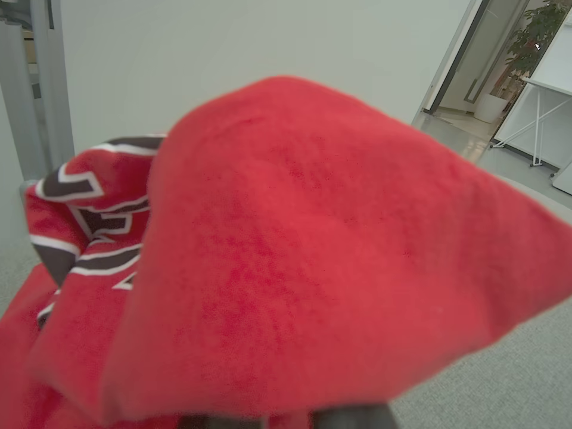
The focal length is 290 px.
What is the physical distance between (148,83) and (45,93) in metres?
0.139

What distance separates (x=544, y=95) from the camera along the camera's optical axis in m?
2.620

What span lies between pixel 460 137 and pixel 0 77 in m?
3.468

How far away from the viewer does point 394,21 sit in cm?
64.2

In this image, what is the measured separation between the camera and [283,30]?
1.695 ft

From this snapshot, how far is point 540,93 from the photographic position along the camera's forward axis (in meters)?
2.646

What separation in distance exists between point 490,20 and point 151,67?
4171mm

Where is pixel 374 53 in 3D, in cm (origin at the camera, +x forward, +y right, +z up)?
(66.7, 20.3, 36.9)

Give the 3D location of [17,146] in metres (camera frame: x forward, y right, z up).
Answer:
(0.396, -0.387, 0.099)

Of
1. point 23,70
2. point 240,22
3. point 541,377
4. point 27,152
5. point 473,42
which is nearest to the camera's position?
point 541,377

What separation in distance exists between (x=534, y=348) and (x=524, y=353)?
1.5cm

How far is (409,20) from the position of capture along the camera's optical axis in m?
0.664

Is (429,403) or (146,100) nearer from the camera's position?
(429,403)

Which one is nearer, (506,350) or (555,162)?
(506,350)

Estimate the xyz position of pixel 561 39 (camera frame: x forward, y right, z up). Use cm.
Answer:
(240.6, 234.9, 149.6)

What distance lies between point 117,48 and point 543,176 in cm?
312.1

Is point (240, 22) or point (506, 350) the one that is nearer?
point (506, 350)

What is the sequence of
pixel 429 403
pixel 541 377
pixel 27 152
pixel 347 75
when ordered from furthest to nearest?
pixel 347 75, pixel 27 152, pixel 541 377, pixel 429 403

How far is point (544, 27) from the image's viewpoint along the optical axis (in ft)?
10.607

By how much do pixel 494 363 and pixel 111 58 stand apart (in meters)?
0.545

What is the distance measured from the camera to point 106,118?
0.441 meters

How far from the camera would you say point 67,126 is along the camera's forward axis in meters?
0.418

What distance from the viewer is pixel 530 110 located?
2.735m
